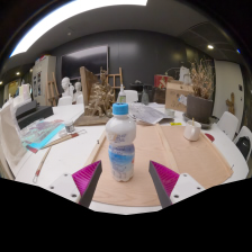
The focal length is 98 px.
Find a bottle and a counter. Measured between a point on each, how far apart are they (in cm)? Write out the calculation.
Bottle: pixel (121, 144), depth ~ 19.0 cm
Counter: pixel (191, 157), depth ~ 30.5 cm
Offset across the image ~ 28.0 cm
Depth offset = 30.5 - 19.0 = 11.5 cm
Straight-line distance = sqrt(offset across the image**2 + depth offset**2) = sqrt(28.0**2 + 11.5**2) = 30.3 cm
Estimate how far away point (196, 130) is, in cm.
37.6
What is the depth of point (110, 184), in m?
0.235
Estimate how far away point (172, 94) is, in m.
0.844
